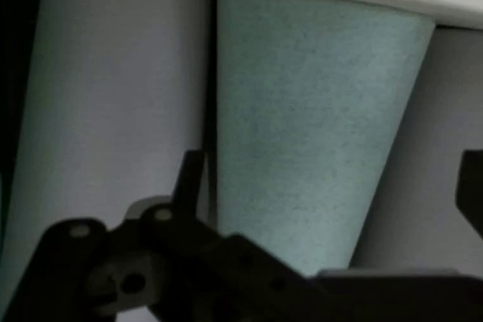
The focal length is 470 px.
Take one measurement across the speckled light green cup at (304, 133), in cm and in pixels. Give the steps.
True size ≈ 6.7 cm
Edges: (217, 119), (390, 147)
Apparent size = √((390 − 217)² + (147 − 119)²) = 175 px
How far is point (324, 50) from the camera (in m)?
0.156
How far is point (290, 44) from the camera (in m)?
0.159
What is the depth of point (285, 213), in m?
0.174
